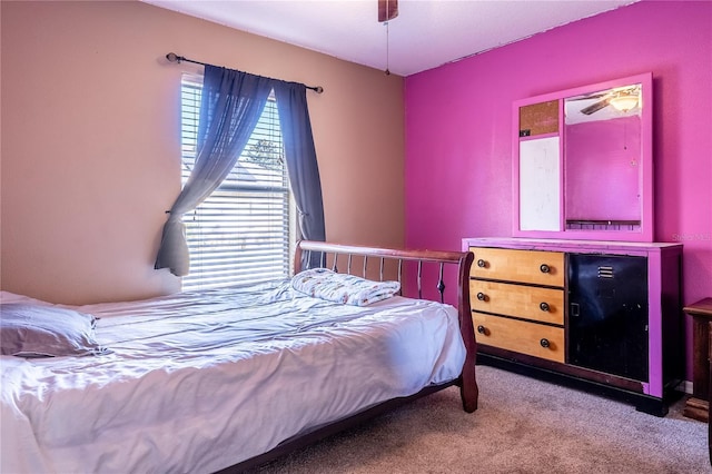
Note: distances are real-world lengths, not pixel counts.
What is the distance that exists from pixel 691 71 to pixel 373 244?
2569mm

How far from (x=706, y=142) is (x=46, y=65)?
12.4 ft

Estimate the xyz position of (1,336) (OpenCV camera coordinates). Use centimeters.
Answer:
(-122, 34, 154)

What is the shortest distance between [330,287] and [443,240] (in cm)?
172

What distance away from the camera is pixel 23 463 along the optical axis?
113 cm

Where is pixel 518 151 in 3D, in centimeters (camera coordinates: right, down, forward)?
(123, -64, 337)

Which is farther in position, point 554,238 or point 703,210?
point 554,238

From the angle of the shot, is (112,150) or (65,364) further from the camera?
(112,150)

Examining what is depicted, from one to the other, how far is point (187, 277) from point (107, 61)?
143cm

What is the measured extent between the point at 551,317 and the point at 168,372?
7.33ft

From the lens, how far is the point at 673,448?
200 centimetres

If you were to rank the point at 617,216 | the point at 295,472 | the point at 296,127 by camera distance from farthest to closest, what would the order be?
1. the point at 296,127
2. the point at 617,216
3. the point at 295,472

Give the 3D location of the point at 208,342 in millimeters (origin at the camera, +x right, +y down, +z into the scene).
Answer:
(-591, 421, 1781)

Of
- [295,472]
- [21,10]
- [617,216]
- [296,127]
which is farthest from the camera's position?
[296,127]

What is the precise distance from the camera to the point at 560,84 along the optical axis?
10.5 feet

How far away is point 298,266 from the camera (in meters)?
3.32

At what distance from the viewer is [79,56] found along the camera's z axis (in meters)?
2.58

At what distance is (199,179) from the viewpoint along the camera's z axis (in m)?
2.95

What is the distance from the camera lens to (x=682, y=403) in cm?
250

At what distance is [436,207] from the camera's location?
160 inches

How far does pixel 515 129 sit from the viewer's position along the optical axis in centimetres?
339

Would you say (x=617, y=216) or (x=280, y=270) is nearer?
(x=617, y=216)

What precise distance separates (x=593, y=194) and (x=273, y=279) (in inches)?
93.4
